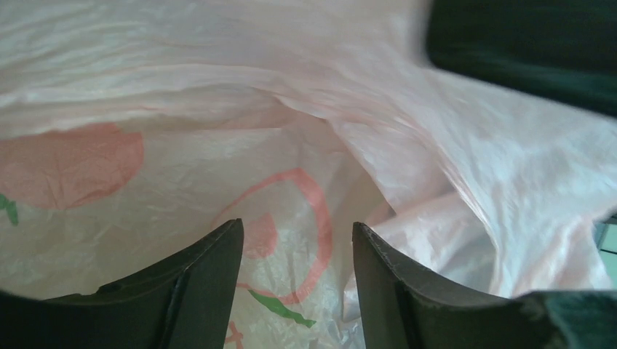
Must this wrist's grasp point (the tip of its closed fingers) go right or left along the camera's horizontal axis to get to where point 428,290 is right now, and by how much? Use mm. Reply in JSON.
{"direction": "right", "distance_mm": 35}

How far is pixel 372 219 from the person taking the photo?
186 mm

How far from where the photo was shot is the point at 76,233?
0.437ft

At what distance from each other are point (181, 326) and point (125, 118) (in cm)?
10.3

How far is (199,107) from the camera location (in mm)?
152

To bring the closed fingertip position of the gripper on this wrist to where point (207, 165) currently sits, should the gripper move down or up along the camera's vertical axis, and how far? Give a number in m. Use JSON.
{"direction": "up", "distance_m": 0.030}

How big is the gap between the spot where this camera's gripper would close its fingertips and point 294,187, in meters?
0.029

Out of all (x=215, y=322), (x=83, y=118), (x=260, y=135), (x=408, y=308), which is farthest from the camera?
(x=260, y=135)

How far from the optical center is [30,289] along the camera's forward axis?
12.1 cm

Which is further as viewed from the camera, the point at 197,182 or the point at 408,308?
the point at 197,182

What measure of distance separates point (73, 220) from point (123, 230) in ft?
0.063

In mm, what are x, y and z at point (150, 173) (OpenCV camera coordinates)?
(-76, -2, 144)

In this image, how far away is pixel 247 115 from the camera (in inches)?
6.43

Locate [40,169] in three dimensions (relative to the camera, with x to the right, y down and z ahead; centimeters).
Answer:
(-11.1, -0.3, 12.5)

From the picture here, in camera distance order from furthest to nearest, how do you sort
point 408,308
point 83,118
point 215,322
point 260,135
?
point 260,135
point 83,118
point 215,322
point 408,308

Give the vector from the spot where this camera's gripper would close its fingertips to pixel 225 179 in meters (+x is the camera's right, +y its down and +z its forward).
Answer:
(-0.036, -0.023, 0.009)

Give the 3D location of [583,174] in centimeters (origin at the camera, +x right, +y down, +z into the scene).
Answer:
(16.4, -0.2, 18.7)

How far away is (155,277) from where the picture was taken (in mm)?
80

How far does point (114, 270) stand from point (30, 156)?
0.188 ft

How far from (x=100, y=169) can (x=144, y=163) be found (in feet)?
0.057

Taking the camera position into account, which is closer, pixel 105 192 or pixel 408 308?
pixel 408 308

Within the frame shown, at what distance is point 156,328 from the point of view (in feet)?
0.212

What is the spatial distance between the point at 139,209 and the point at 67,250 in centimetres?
3.1

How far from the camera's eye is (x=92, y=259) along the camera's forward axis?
13.3 cm

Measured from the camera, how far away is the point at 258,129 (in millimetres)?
163

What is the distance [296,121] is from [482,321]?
0.143 metres

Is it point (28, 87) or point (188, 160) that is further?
point (188, 160)
